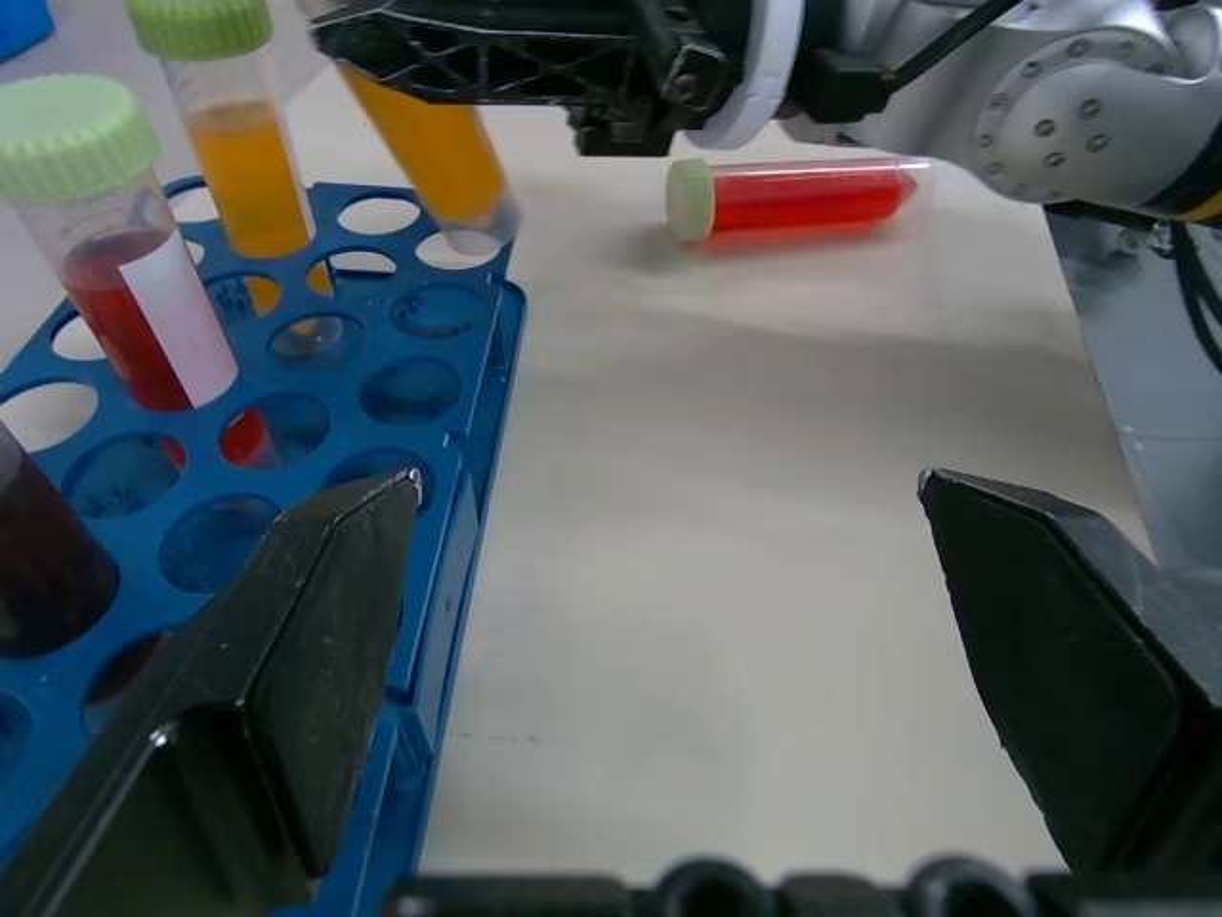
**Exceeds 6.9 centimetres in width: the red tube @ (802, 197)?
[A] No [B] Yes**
[A]

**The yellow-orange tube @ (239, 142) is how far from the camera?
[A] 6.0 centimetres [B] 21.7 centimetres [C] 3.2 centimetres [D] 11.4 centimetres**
[B]

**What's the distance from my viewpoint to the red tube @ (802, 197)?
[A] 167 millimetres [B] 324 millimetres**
[B]

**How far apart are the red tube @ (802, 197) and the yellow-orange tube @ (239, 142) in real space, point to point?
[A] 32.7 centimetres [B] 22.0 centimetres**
[B]

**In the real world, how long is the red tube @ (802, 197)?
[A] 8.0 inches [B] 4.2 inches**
[B]

